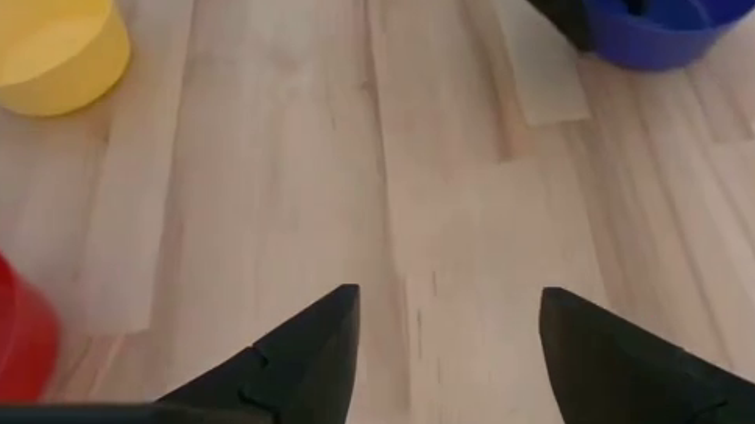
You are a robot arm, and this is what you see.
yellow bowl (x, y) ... 31,31
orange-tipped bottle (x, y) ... Not in the image.
